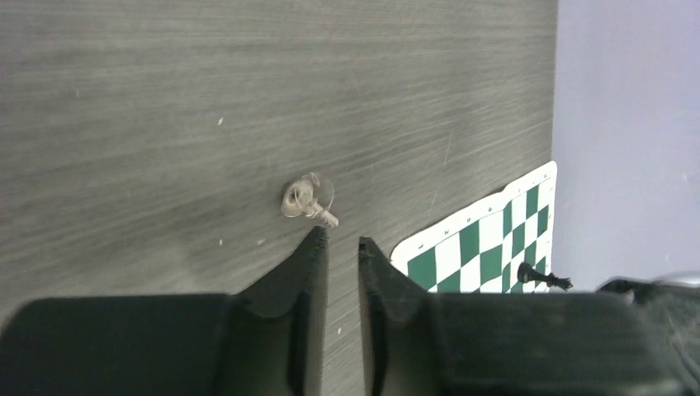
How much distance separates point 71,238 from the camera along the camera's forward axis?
0.435ft

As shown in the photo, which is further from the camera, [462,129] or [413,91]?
[462,129]

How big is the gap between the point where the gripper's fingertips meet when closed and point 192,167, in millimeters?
75

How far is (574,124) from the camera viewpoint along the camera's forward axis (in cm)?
47.0

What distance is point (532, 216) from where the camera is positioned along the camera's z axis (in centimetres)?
44.3

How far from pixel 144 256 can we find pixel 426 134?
0.671ft

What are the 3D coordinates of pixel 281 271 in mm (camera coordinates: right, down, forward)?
(-19, 20, 99)

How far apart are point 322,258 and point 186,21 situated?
0.379 ft

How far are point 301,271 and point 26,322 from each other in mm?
69

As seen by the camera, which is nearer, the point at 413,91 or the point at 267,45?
the point at 267,45

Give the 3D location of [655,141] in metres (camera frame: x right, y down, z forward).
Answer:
(0.363, -0.068, 0.418)

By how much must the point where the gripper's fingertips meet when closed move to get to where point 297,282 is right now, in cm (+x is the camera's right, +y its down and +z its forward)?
(-1.0, 0.3, -5.9)

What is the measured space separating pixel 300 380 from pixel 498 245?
358 millimetres

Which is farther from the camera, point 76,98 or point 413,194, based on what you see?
point 413,194

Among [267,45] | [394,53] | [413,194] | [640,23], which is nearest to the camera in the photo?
[267,45]

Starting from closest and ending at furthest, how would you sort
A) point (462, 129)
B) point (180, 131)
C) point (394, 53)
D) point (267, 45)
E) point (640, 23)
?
1. point (180, 131)
2. point (267, 45)
3. point (394, 53)
4. point (462, 129)
5. point (640, 23)

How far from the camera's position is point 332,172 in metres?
0.214

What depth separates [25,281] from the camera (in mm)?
125

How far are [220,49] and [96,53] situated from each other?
0.159 ft

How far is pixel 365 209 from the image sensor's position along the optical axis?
23.8 centimetres

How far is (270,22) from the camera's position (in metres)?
0.175

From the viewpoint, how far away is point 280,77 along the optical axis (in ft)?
0.598

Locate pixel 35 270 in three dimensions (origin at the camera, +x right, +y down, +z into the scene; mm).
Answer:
(-113, 26, 127)

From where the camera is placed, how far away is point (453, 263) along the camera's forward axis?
0.325 meters

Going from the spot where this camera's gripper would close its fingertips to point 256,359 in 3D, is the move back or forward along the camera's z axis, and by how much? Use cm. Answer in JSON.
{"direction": "back", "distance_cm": 10.2}

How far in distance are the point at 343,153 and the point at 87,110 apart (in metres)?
0.129

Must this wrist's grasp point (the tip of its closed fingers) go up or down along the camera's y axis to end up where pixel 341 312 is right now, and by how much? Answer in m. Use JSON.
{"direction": "down", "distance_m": 0.057}
